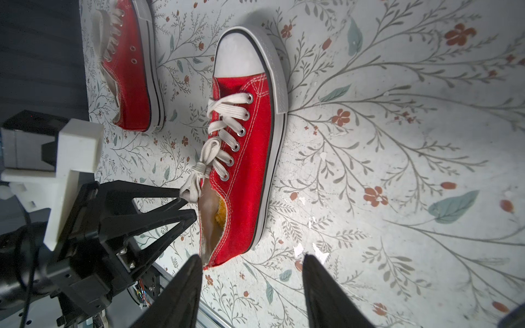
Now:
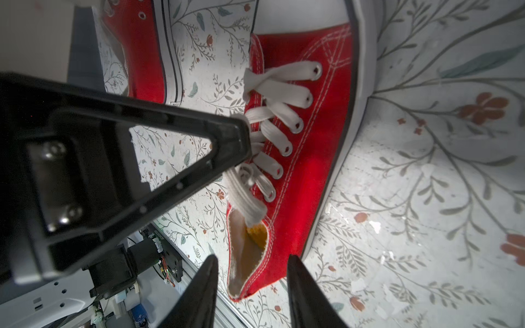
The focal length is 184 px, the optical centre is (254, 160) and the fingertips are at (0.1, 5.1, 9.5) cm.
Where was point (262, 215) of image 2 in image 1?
[220, 190]
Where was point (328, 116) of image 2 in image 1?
[260, 125]
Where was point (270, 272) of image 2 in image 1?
[232, 243]
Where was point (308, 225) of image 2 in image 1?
[257, 203]
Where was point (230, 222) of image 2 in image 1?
[200, 209]
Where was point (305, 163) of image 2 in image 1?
[250, 156]
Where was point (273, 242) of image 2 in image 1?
[231, 214]
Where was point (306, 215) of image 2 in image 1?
[255, 194]
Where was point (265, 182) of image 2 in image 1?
[220, 167]
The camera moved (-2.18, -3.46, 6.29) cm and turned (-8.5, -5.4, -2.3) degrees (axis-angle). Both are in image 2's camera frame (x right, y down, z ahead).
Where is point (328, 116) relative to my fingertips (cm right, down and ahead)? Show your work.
Match in image 1: (260, 125)
Lens distortion: small
Corrected for the turn = (260, 125) rotated by (8.5, 5.4, 2.3) degrees = (280, 96)
Parallax in x = 280 − 328 = -48 px
Pixels from centre = 280 − 254 = 26 px
Depth = (focal length × move right − pixels from centre × move ahead) ÷ parallax = (184 × (-2.18) − 26 × 6.29) ÷ (-48) = (-401.12 − 163.54) ÷ (-48) = -564.66 ÷ (-48) = 11.8 cm
Right of the camera = (x − centre x) × depth ÷ focal length = (328 − 254) × 11.8 ÷ 184 = 4.7 cm
Down from the camera = (y − centre y) × depth ÷ focal length = (116 − 160) × 11.8 ÷ 184 = -2.8 cm
From the fingertips = (right, down, depth) − fingertips = (4.7, -2.8, 11.8) − (0.1, 5.1, 9.5) = (4.6, -7.9, 2.3) cm
Between the fingers? no
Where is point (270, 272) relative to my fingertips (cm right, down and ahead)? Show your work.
Match in image 1: (232, 243)
Lens distortion: small
Corrected for the turn = (232, 243) rotated by (8.5, 5.4, 2.3) degrees = (248, 211)
Parallax in y = 211 − 272 = -61 px
Pixels from centre = 211 − 160 = 51 px
Depth = (focal length × move down − pixels from centre × move ahead) ÷ parallax = (184 × (-3.46) − 51 × 6.29) ÷ (-61) = (-636.64 − 320.79) ÷ (-61) = -957.43 ÷ (-61) = 15.7 cm
Right of the camera ≈ 1.4 cm
Down from the camera ≈ 8.9 cm
From the fingertips = (right, down, depth) − fingertips = (1.4, 8.9, 15.7) − (0.1, 5.1, 9.5) = (1.3, 3.8, 6.2) cm
Between the fingers? no
